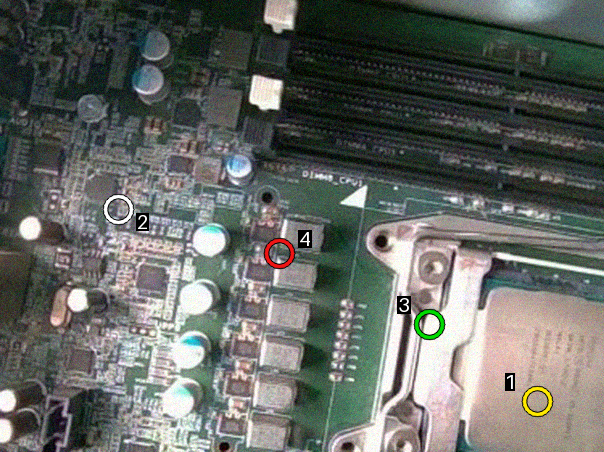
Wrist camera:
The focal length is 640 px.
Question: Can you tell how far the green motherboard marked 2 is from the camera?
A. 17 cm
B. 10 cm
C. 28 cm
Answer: A

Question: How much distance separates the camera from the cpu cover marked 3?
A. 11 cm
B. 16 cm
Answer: B

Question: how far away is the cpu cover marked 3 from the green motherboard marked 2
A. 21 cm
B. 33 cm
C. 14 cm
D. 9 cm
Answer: D

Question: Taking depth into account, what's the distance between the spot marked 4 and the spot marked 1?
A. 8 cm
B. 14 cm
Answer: A

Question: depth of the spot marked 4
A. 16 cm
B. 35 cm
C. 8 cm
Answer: A

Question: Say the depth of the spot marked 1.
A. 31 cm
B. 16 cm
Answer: B

